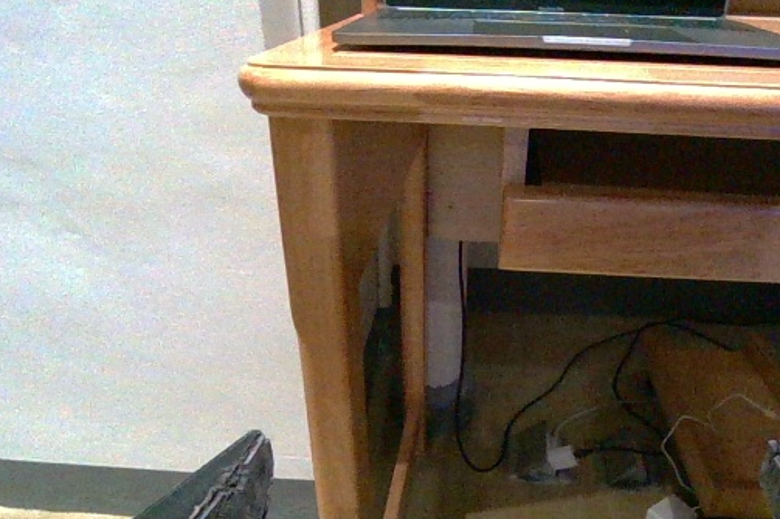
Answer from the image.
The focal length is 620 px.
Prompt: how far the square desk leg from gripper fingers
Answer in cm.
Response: The straight-line distance between the gripper tips and the square desk leg is 30.8 cm.

